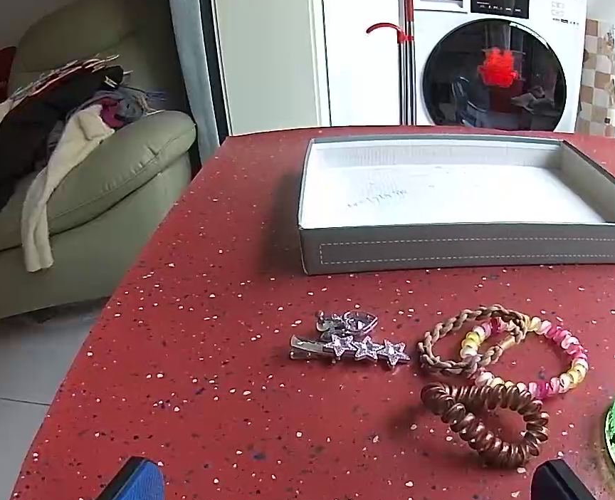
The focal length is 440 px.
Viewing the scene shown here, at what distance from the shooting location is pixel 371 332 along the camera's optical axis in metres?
0.246

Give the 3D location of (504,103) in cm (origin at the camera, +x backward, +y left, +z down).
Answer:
(-131.6, -63.6, -51.7)

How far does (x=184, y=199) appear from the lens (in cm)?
46.0

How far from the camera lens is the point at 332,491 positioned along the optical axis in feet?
0.534

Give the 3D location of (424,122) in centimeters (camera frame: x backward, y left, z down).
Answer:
(-140.5, -38.0, -44.1)

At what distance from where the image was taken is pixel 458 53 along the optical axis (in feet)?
4.146

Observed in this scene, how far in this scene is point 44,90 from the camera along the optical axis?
3.374ft

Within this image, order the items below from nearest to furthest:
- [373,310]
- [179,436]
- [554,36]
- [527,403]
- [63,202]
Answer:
1. [527,403]
2. [179,436]
3. [373,310]
4. [63,202]
5. [554,36]

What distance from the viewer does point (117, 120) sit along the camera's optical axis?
1.102 m

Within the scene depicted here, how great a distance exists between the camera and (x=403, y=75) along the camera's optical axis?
3.844 ft

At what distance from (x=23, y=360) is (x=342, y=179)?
3.835ft

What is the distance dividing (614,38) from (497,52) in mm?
535

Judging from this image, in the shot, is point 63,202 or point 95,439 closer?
point 95,439

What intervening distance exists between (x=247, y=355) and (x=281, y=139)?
42.3cm

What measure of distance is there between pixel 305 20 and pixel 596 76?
1.026 meters

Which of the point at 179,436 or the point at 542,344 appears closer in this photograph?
the point at 179,436

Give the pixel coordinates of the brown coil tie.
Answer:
(487,418)

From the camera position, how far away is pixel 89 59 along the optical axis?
46.50 inches
